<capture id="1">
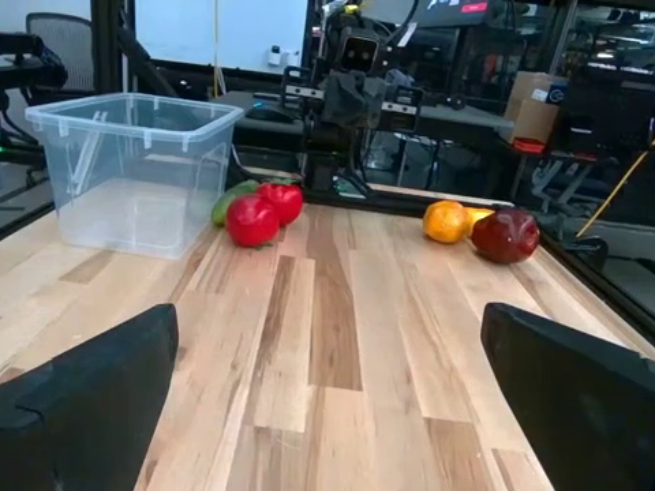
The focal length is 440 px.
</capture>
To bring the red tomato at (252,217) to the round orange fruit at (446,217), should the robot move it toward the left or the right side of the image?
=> Right
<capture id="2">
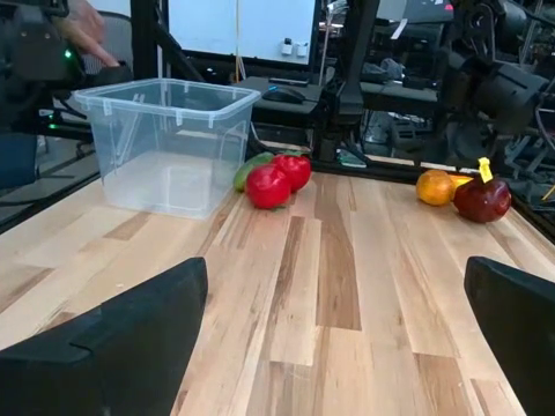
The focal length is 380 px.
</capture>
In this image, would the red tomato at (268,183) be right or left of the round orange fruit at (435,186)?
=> Left
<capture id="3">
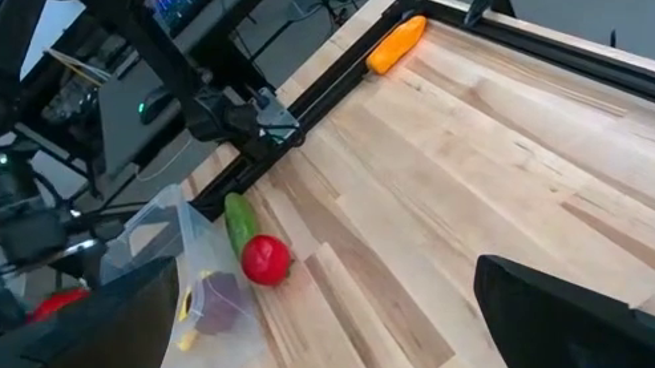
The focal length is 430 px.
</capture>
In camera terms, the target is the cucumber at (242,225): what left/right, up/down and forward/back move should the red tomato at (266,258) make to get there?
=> Left 43 mm, up 40 mm, forward 92 mm
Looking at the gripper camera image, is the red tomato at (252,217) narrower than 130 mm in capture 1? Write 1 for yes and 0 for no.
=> 1
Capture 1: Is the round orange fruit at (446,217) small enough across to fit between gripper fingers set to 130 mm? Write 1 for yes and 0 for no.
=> 1
